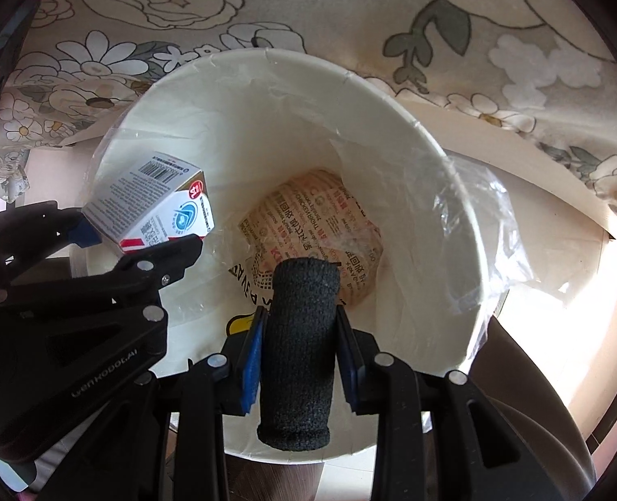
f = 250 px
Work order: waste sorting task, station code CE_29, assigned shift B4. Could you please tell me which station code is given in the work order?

CE_29

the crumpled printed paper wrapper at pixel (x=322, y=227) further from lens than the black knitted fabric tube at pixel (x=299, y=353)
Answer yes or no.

yes

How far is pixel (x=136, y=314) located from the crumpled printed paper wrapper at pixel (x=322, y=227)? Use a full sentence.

Pixel (x=136, y=314) and the crumpled printed paper wrapper at pixel (x=322, y=227) sit about 32.8 centimeters from each other.

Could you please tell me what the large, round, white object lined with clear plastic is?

A bin or bucket

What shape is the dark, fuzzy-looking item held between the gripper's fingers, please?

It is shaped like a long cylinder.

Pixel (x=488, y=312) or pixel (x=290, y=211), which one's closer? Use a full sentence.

Comparing pixel (x=290, y=211) with pixel (x=488, y=312), the nearer to the camera is pixel (x=488, y=312).

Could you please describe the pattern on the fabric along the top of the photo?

It has a floral pattern with white flowers and grey-green leaves.

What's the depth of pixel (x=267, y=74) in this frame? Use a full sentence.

In this image, the depth of pixel (x=267, y=74) is roughly 10.7 centimeters.

